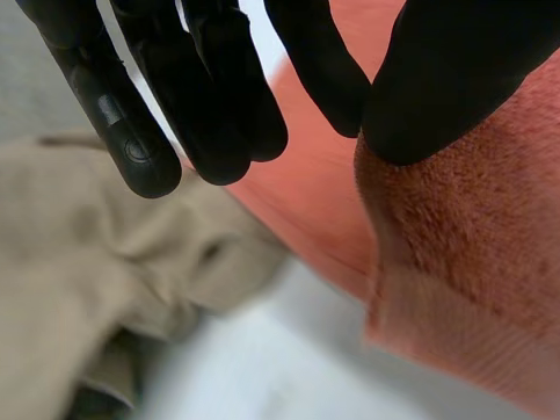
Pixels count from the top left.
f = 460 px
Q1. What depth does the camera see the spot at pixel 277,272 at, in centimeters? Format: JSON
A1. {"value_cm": 28.9}

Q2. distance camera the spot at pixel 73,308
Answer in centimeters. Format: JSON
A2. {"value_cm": 25.2}

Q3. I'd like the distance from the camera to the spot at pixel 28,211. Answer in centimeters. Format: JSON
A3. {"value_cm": 28.5}

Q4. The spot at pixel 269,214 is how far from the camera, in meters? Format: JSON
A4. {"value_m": 0.307}

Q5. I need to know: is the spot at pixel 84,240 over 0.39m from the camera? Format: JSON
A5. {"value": false}

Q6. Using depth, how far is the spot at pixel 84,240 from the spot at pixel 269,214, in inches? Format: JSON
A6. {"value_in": 4.9}

